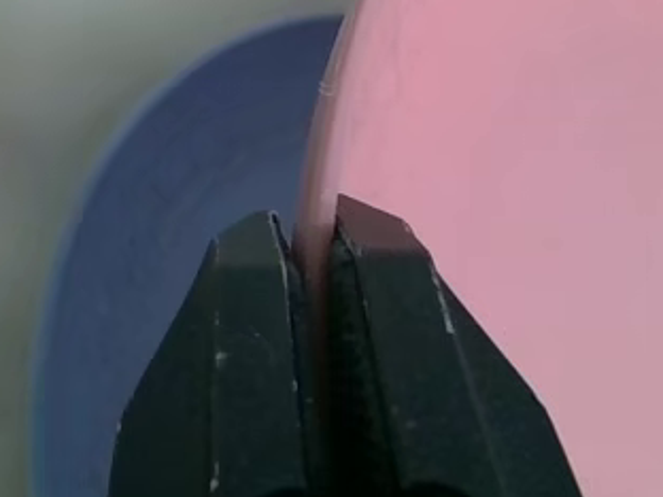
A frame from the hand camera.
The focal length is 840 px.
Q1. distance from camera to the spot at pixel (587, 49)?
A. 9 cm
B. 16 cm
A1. B

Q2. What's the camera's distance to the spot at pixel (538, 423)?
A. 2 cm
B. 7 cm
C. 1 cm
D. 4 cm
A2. B

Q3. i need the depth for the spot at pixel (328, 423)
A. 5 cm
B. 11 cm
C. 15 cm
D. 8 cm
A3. D

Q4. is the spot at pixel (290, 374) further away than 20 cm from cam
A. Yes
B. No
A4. B

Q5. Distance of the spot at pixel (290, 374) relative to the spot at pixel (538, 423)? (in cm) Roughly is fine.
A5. 2 cm.

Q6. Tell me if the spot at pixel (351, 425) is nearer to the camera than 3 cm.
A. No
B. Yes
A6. A

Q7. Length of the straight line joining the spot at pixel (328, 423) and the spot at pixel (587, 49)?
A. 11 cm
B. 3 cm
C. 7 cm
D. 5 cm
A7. A

